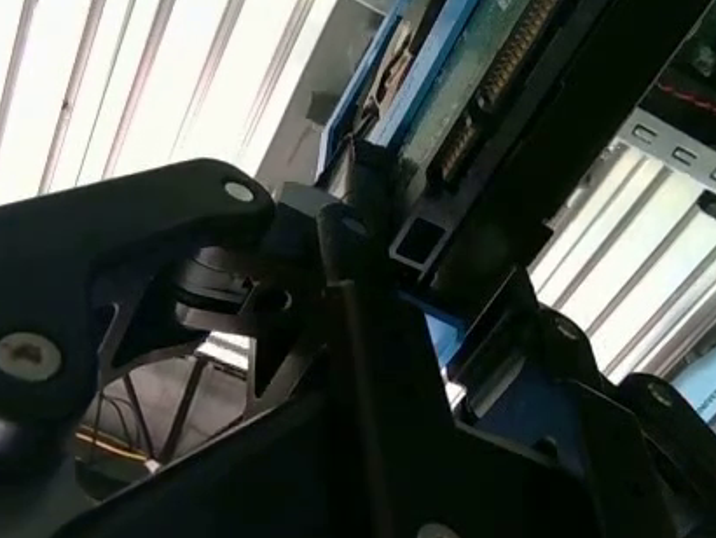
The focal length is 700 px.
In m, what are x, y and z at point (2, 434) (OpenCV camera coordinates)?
(-0.032, 0.015, 0.063)

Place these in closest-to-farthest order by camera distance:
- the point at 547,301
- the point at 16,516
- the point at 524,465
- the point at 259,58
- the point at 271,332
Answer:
the point at 16,516 < the point at 524,465 < the point at 271,332 < the point at 259,58 < the point at 547,301

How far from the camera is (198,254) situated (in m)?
0.105

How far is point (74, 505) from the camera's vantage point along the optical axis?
0.067 meters

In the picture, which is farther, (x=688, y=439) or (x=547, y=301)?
(x=547, y=301)

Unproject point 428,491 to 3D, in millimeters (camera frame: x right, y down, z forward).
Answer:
(7, 23, 71)

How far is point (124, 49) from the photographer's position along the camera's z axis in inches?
18.32

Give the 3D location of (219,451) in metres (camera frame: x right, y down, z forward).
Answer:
(-0.014, 0.019, 0.073)

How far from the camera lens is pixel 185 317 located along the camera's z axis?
0.106 m

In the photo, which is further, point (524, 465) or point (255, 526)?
point (524, 465)

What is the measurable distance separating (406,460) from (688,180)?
19.40 inches

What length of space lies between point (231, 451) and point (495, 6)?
3.94 inches

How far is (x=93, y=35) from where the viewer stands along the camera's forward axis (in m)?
0.461

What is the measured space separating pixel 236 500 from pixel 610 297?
532 millimetres

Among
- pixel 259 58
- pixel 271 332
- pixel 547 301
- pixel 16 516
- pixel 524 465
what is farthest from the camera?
pixel 547 301

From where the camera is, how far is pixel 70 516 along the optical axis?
66 mm

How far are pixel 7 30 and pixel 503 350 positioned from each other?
458 mm

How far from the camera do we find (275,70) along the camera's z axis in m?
0.468

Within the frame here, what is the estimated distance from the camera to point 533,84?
110mm

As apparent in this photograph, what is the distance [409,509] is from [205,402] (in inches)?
68.79

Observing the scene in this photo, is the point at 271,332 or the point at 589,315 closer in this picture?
the point at 271,332

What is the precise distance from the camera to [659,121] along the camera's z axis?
0.963 ft

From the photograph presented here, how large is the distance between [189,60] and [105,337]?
411mm
